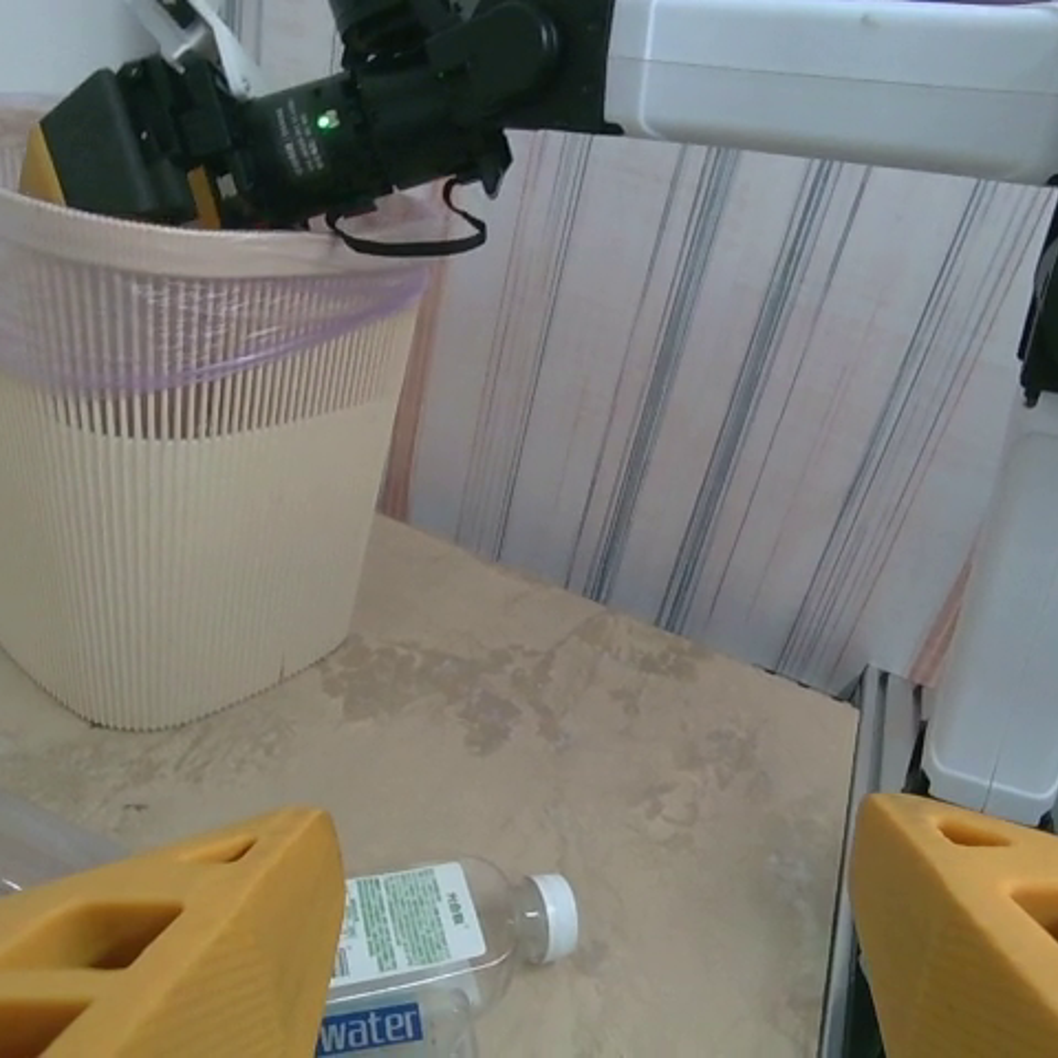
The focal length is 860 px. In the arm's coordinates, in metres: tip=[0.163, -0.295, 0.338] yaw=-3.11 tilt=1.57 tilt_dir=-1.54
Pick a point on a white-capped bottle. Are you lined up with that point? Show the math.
White-capped bottle: at (437, 935)
Where the gripper would land if lowered vertically: below the image
Offset right in the image ≈ -0.009 m
Offset up in the image ≈ 0.199 m
Image right, in the arm's axes = (cos(yaw), sin(yaw)) = (cos(-3.11), sin(-3.11)) = (-1.000, -0.032)
Image up, in the arm's axes = (-sin(yaw), cos(yaw)) = (0.032, -1.000)
Move = offset right × image right + offset up × image up = -0.009 × (-1.000, -0.032) + 0.199 × (0.032, -1.000) = (0.015, -0.199) m
Goal = tip + move = (0.163, -0.295) + (0.015, -0.199) = (0.178, -0.494) m
Length of the move = √(0.015² + (-0.199)²) = 0.200 m
Lined up (within 0.02 m)? 0.200 ≥ 0.02, so no
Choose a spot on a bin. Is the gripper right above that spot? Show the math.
Bin: at (166, 397)
Where the gripper would land if lowered vertically: below the image
Offset right in the image ≈ -0.182 m
Offset up in the image ≈ 0.312 m
Image right, in the arm's axes = (cos(yaw), sin(yaw)) = (cos(-3.11), sin(-3.11)) = (-1.000, -0.032)
Image up, in the arm's axes = (-sin(yaw), cos(yaw)) = (0.032, -1.000)
Move = offset right × image right + offset up × image up = -0.182 × (-1.000, -0.032) + 0.312 × (0.032, -1.000) = (0.192, -0.306) m
Goal = tip + move = (0.163, -0.295) + (0.192, -0.306) = (0.355, -0.601) m
Length of the move = √(0.192² + (-0.306)²) = 0.361 m
Lined up (within 0.02 m)? 0.361 ≥ 0.02, so no
